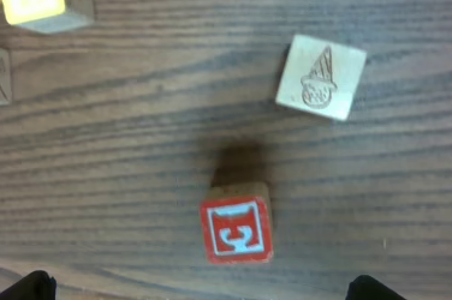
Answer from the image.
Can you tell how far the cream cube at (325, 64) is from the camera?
Relative to the camera, the cream cube at (325, 64) sits at a depth of 15.7 centimeters.

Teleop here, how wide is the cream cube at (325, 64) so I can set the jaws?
The real-world width of the cream cube at (325, 64) is close to 2.9 centimeters.

